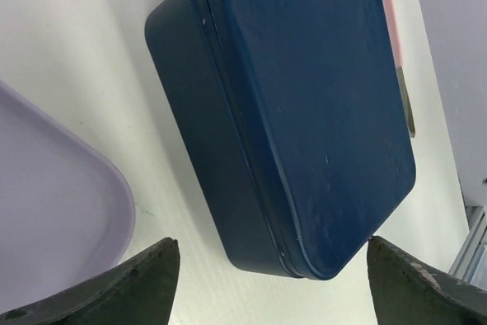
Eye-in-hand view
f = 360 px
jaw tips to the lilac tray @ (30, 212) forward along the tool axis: 2 cm
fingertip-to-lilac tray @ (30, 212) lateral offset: left 11 cm
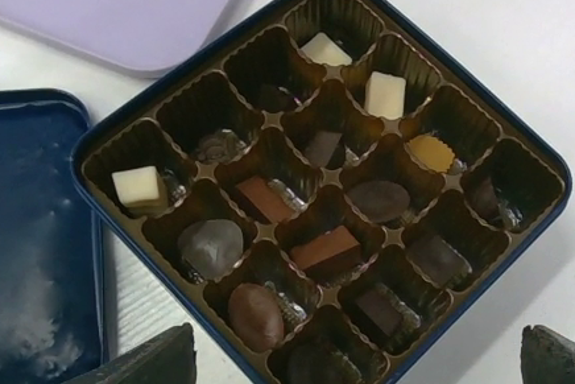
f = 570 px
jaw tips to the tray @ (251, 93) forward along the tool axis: 19 cm
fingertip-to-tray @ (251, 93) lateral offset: left 6 cm
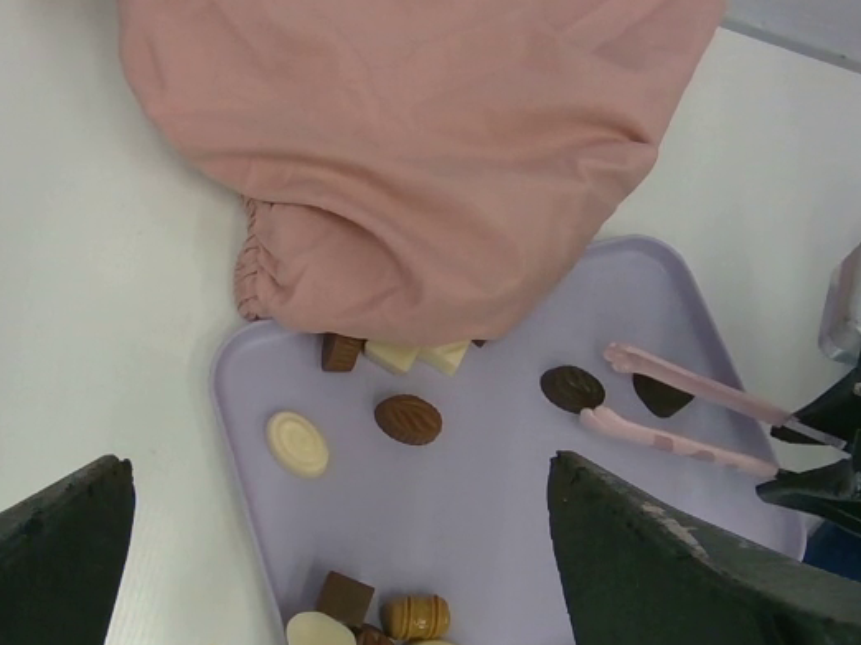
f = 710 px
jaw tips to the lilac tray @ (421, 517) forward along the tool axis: 10 cm
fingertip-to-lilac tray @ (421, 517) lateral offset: right 4 cm
